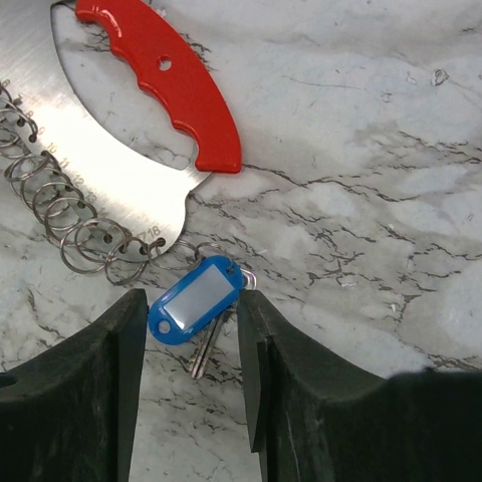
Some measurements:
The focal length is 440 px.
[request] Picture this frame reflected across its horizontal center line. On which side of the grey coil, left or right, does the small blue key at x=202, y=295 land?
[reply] right
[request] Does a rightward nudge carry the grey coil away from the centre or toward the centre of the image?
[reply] toward the centre
